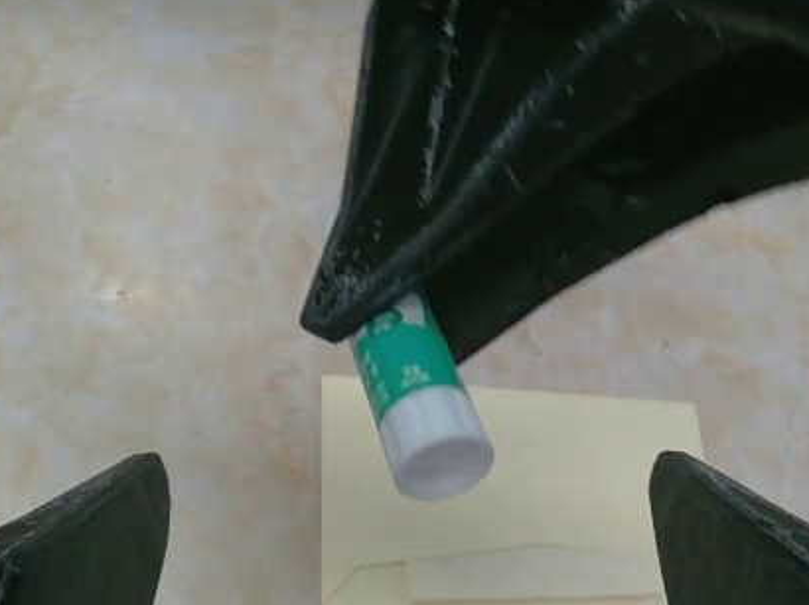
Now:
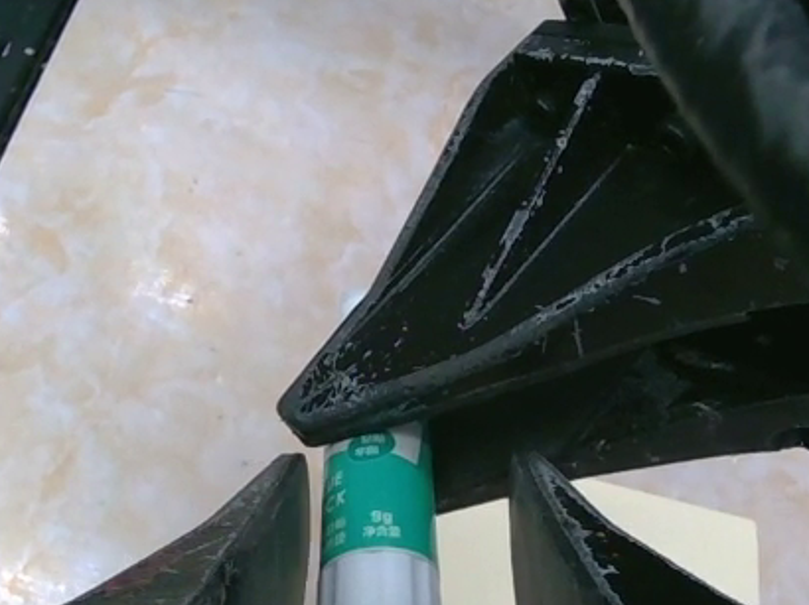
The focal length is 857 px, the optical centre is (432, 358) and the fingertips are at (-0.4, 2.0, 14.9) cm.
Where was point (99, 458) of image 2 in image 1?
[60, 449]
